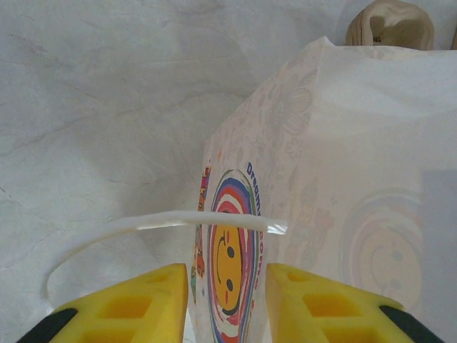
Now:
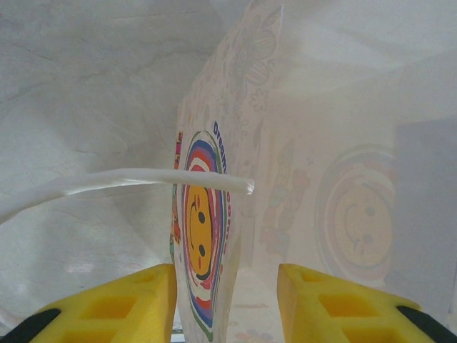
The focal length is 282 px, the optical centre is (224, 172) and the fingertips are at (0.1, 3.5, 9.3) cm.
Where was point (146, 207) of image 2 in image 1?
[169, 238]
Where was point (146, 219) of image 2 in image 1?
[169, 250]
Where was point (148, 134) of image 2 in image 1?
[177, 167]
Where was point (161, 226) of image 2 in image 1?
[183, 258]
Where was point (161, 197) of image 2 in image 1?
[184, 229]
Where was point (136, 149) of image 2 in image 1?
[165, 181]
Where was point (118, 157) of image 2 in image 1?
[147, 188]
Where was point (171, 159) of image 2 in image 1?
[196, 192]
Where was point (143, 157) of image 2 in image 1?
[170, 188]
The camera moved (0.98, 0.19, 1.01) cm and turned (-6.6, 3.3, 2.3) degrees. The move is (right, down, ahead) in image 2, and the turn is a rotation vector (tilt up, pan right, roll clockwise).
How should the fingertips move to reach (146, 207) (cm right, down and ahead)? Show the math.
Same point in image 1: (169, 238)
Lens distortion: small
With the camera's turn undone = (169, 238) rotated by (6.6, -3.3, -2.3) degrees = (155, 208)
Shift in x = 155 − 146 = 9 px, too small to triangulate
Depth by eye ≈ 33.9 cm
Right of the camera = (x − centre x) × depth ÷ focal length = (146 − 224) × 33.9 ÷ 282 = -9.4 cm
Down from the camera = (y − centre y) × depth ÷ focal length = (207 − 172) × 33.9 ÷ 282 = 4.2 cm
Offset = (right, down, depth) − fingertips = (-9.4, 4.2, 33.9) − (0.1, 3.5, 9.3) = (-9.5, 0.7, 24.6) cm
Between the fingers? no
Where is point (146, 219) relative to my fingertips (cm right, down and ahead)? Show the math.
Same point in image 1: (169, 250)
Lens distortion: small
With the camera's turn undone = (169, 250) rotated by (6.6, -3.3, -2.3) degrees = (156, 219)
Shift in x = 156 − 146 = 10 px
Pixels from centre = 156 − 224 = -68 px
Depth = (focal length × move right − pixels from centre × move ahead) ÷ shift = (282 × 0.98 − (-68) × 1.01) ÷ 10 = (276.36 − (-68.68)) ÷ 10 = 345.04 ÷ 10 = 34.5 cm
Right of the camera = (x − centre x) × depth ÷ focal length = (146 − 224) × 34.5 ÷ 282 = -9.5 cm
Down from the camera = (y − centre y) × depth ÷ focal length = (219 − 172) × 34.5 ÷ 282 = 5.8 cm
Offset = (right, down, depth) − fingertips = (-9.5, 5.8, 34.5) − (0.1, 3.5, 9.3) = (-9.6, 2.3, 25.2) cm
Between the fingers? no
